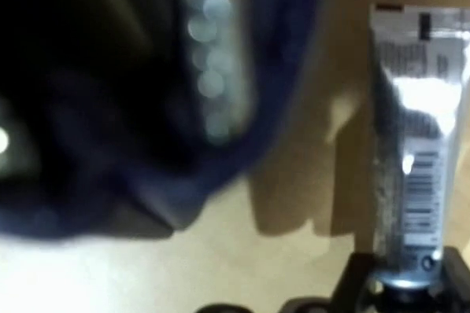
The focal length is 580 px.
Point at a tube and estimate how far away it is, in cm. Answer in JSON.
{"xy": [426, 38], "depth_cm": 13.1}
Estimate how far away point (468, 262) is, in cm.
18.5
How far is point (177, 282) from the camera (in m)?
0.175
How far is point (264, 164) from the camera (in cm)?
16.5
